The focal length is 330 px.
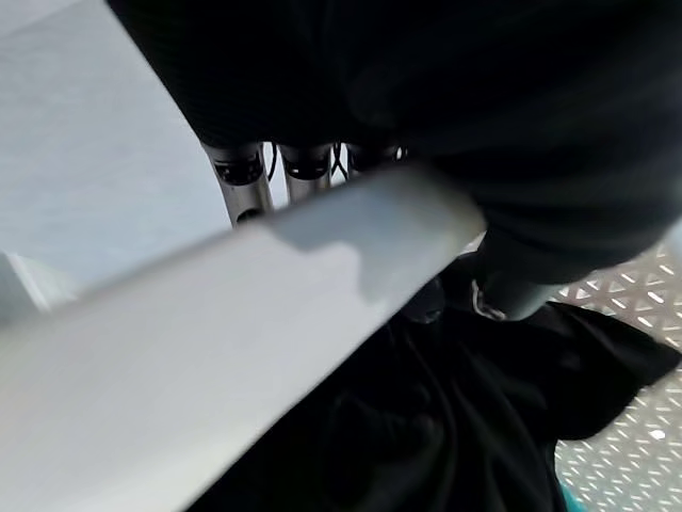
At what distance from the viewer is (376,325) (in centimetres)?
9.1

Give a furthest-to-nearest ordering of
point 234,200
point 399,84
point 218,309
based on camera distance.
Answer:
point 234,200
point 218,309
point 399,84

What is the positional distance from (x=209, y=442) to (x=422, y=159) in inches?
3.19

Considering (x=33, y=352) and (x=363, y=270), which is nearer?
(x=33, y=352)

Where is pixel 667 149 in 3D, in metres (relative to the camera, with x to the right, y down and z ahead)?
(0.061, -0.024, 0.063)

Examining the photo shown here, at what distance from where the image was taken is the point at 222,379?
0.07 metres

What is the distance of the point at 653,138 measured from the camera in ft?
0.20

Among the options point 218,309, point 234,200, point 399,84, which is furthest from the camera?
point 234,200

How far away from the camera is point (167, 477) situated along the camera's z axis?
6.8cm

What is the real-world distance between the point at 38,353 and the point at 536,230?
0.344ft

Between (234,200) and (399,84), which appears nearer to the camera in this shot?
(399,84)

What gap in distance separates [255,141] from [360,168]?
0.03 metres

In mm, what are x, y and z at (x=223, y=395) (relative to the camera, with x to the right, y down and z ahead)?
(-27, 26, 73)

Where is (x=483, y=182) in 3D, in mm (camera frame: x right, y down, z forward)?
(30, -20, 74)

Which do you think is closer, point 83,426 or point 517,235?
point 83,426

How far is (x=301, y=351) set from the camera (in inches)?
3.21

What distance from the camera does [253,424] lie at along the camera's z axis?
2.96 inches

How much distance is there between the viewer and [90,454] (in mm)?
63

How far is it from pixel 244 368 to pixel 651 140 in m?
0.09

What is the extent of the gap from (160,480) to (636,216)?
0.386 feet

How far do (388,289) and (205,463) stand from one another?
59 mm

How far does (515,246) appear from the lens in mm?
87

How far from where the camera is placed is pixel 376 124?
69 millimetres
